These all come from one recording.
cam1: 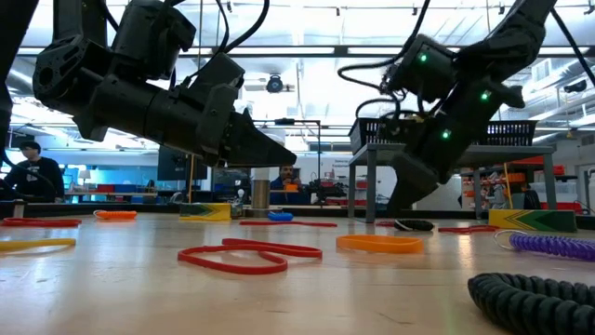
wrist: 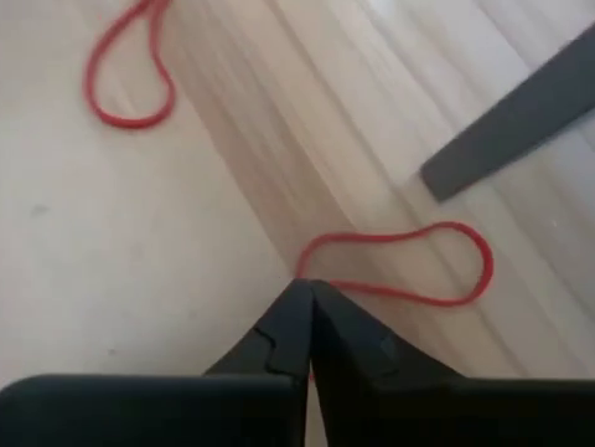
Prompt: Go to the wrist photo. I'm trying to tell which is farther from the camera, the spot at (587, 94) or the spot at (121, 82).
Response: the spot at (121, 82)

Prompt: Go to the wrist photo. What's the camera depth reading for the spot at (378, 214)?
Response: around 142 mm

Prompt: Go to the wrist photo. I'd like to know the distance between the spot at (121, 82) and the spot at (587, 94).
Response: around 134 mm

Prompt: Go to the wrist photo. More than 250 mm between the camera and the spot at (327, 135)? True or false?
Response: false

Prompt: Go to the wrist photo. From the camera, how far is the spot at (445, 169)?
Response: around 137 mm

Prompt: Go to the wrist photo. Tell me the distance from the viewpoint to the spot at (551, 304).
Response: around 145 mm

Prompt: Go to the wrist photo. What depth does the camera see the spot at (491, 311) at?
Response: around 139 mm

